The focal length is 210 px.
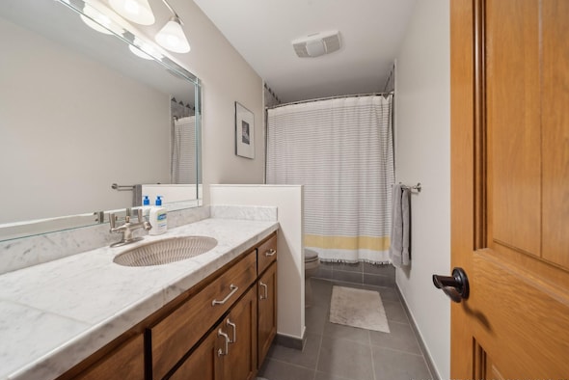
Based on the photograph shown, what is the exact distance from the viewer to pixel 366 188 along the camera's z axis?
216 cm

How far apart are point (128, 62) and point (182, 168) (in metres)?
0.58

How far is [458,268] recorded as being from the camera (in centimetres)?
48

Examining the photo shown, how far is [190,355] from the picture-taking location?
579 millimetres

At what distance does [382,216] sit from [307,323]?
123 cm

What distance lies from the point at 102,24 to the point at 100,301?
3.53ft

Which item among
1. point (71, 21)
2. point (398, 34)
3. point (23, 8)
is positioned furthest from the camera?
point (398, 34)

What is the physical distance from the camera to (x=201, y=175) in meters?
1.39

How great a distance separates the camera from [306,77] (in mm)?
2316

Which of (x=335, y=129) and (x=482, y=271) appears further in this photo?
(x=335, y=129)

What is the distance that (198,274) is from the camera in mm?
589

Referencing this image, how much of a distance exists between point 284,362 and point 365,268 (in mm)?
1291

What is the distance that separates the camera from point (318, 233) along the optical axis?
2252mm

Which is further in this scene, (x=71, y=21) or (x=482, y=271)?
(x=71, y=21)

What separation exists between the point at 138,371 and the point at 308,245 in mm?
1943

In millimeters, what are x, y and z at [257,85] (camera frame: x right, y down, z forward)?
(-315, -1158, 2263)

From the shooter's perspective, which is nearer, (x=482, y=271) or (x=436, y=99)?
(x=482, y=271)

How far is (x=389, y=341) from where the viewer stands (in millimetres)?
1419

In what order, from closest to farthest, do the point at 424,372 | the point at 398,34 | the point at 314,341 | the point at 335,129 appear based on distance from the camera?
the point at 424,372, the point at 314,341, the point at 398,34, the point at 335,129

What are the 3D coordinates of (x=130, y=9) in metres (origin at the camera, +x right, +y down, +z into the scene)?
(-0.67, -0.79, 0.87)

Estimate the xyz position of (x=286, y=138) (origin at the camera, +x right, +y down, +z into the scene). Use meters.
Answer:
(0.02, -0.60, 2.39)

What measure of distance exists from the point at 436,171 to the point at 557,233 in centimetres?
96

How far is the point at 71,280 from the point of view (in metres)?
0.52
